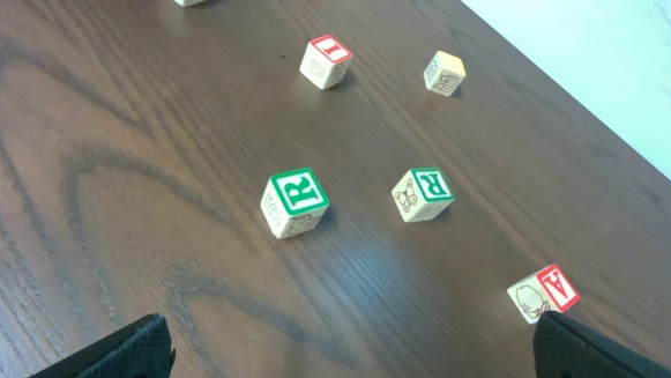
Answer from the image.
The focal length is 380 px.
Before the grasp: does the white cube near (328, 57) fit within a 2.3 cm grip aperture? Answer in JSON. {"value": false}
